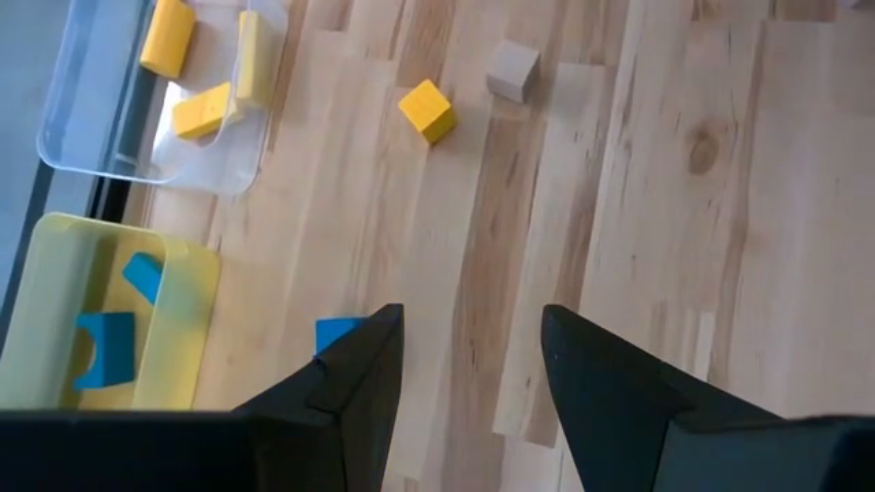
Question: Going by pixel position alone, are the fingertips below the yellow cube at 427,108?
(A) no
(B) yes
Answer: B

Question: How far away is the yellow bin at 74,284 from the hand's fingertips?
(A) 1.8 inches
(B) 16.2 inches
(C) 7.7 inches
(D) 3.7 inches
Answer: B

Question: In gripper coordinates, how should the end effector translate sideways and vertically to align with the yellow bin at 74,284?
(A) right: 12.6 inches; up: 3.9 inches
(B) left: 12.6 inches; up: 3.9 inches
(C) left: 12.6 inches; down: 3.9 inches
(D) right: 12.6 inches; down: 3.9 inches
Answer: C

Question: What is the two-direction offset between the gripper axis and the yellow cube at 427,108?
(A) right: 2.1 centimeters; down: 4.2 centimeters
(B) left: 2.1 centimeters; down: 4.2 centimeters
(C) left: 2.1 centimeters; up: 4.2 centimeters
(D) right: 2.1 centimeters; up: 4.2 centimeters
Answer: C

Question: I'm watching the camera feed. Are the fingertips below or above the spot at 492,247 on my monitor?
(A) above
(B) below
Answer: B

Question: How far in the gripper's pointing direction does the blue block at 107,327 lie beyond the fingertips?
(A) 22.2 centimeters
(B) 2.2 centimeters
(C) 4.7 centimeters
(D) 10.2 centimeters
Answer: A

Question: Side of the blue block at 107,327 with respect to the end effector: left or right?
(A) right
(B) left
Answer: B

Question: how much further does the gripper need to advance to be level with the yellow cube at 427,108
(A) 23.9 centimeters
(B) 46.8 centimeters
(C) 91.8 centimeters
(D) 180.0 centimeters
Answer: A

